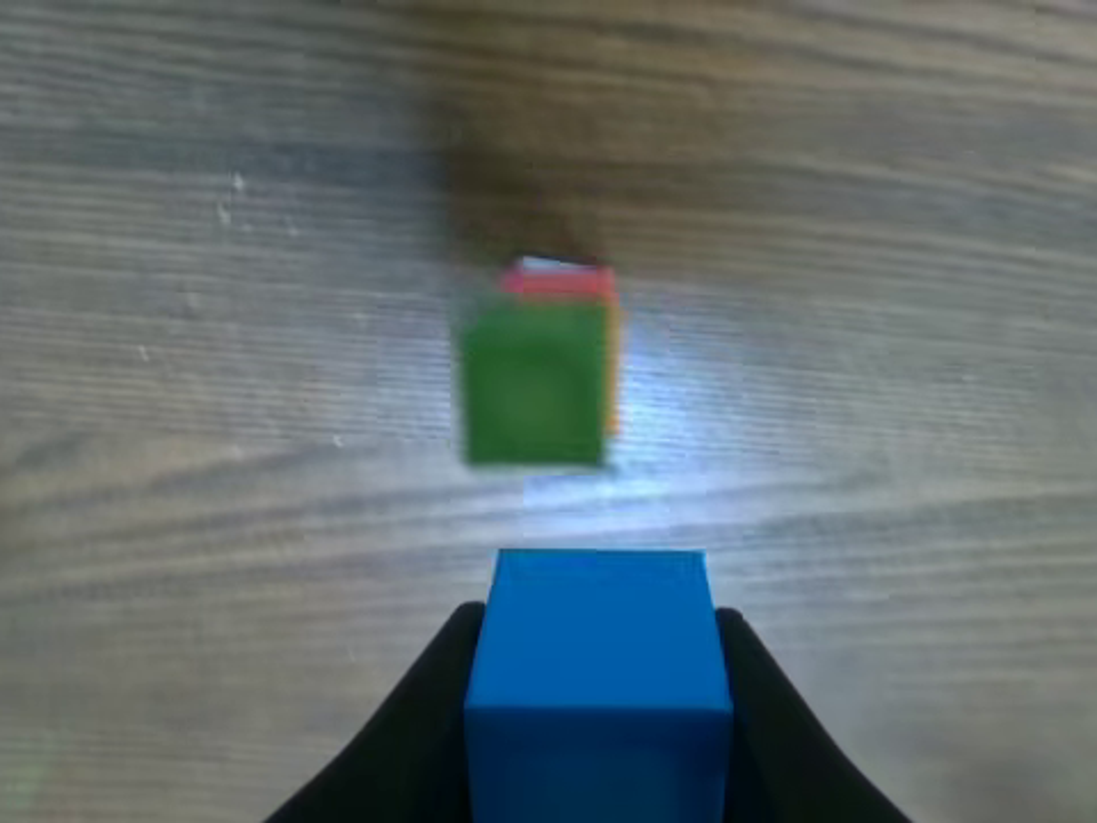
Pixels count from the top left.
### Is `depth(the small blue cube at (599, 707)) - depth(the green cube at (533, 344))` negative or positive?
Negative.

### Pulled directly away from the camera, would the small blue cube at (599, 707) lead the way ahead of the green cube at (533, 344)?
No.

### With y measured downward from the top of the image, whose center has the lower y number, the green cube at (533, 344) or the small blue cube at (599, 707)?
The green cube.

